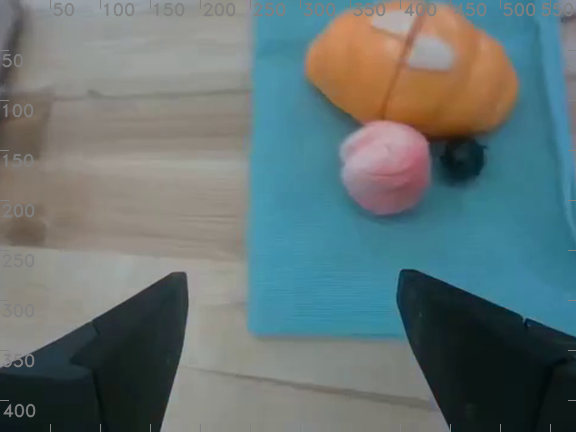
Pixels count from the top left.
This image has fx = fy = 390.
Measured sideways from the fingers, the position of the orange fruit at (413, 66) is 38 millimeters to the right.
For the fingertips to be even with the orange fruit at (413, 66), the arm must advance 33 millimeters.
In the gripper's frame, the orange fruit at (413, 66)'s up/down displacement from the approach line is 58 millimeters up.
